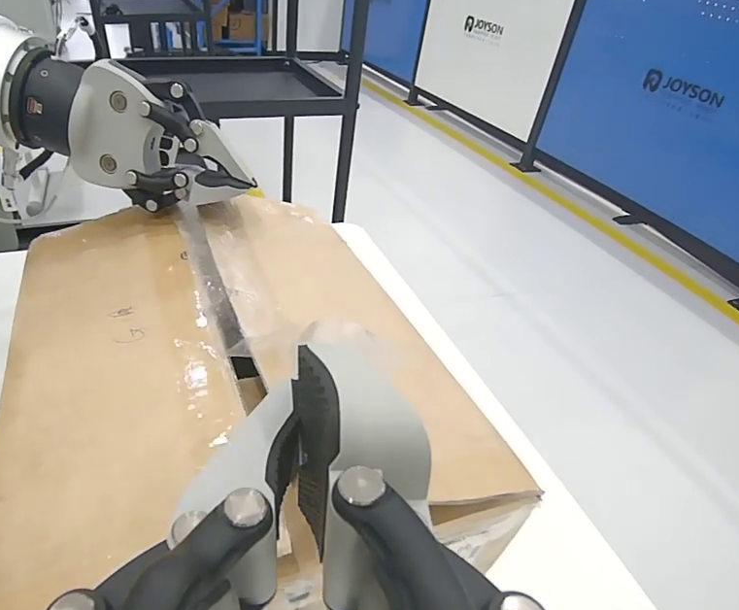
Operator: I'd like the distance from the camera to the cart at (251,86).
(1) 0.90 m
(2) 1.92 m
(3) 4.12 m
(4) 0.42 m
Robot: (1)
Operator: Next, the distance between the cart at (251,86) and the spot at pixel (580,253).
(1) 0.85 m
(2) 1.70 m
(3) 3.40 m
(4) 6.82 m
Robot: (2)
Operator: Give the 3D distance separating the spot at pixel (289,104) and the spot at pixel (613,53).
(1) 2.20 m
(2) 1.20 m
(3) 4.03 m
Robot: (1)
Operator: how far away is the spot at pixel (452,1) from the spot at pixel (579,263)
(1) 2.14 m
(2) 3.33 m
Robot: (1)
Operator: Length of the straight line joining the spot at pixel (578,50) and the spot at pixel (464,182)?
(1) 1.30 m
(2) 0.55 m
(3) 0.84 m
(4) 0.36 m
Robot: (3)
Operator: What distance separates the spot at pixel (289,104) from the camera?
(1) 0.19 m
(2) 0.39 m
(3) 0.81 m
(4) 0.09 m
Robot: (3)
